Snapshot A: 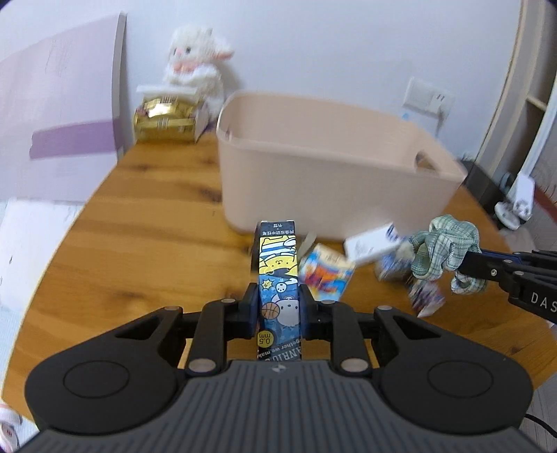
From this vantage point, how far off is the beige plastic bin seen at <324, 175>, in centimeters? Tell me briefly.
Around 22.8 cm.

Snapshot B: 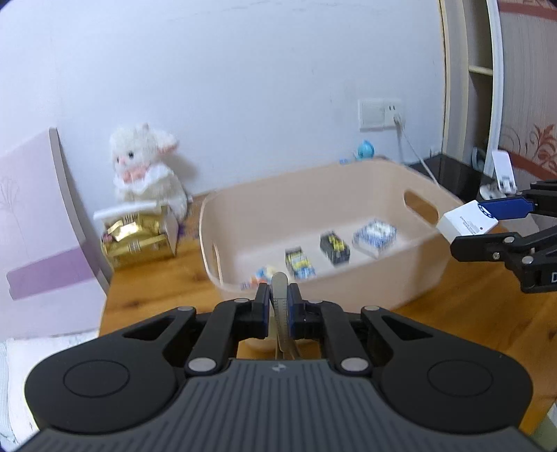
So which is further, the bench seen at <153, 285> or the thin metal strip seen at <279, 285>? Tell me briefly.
The bench, by depth.

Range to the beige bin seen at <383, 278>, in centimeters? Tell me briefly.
Roughly 21.8 cm from the viewpoint.

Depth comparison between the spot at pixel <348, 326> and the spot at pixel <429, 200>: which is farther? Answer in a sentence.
The spot at pixel <429, 200> lies farther out.

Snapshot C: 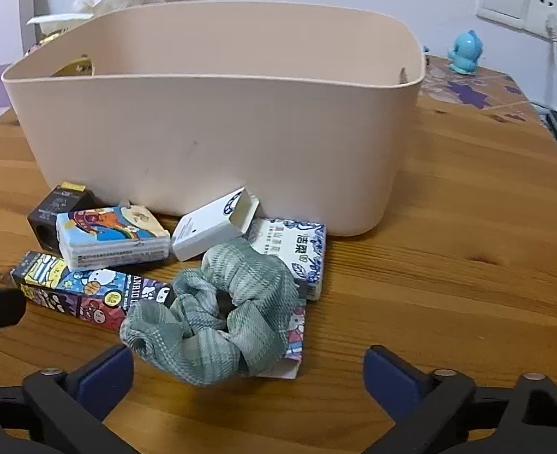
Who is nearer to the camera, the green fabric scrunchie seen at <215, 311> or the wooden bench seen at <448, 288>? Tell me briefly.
Closer: the green fabric scrunchie

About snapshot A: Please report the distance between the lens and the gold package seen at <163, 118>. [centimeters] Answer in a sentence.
I'd estimate 42.7 cm.

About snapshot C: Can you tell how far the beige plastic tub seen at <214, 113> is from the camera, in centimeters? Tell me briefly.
Maybe 21.3 cm.

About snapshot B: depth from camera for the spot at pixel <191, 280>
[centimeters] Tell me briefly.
Looks like 37.7 cm.

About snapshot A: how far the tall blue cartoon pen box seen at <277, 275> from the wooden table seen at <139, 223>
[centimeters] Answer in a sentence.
It comes to 22.9 cm.

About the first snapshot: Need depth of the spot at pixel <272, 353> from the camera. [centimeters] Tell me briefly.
Maybe 12.1 cm.

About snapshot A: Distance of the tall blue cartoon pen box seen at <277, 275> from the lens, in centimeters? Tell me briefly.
Estimated at 14.6 cm.

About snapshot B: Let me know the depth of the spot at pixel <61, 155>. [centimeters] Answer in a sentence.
The camera is 44.2 cm from the spot at pixel <61, 155>.

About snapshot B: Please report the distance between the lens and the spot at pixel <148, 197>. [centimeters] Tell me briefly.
Close to 46.1 cm.

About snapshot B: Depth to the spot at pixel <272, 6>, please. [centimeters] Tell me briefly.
Estimated at 44.7 cm.

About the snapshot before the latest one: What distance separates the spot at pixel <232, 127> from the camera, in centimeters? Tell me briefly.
58.0 cm.

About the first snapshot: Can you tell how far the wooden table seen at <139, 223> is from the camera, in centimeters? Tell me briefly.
Depth: 29.2 cm.

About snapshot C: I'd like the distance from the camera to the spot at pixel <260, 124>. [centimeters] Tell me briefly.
Somewhere near 21.4 cm.

